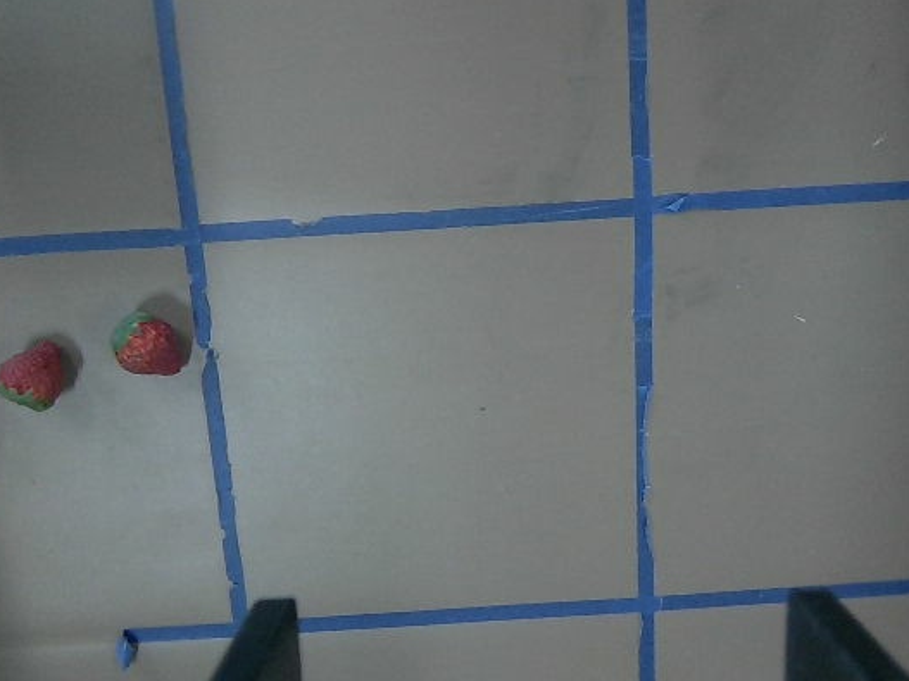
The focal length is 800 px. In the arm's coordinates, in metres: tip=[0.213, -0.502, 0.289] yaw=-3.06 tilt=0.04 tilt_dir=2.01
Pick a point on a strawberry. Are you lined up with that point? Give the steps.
Strawberry: pixel (31, 378)
Going straight down, the gripper lands at: (496, 357)
Error right in the picture ~ -0.241 m
Error up in the picture ~ 0.000 m
Picture right, in the arm's axes = (cos(yaw), sin(yaw)) = (cos(-3.06), sin(-3.06)) = (-0.997, -0.082)
Picture up, in the arm's axes = (-sin(yaw), cos(yaw)) = (0.082, -0.997)
Move = error right * picture right + error up * picture up = -0.241 * (-0.997, -0.082) + 0.000 * (0.082, -0.997) = (0.240, 0.020) m
Target = tip + move = (0.213, -0.502) + (0.240, 0.020) = (0.453, -0.482) m
Length of the move = sqrt(0.240**2 + 0.020**2) = 0.241 m
Lined up (within 0.02 m)? 0.241 >= 0.02, so no
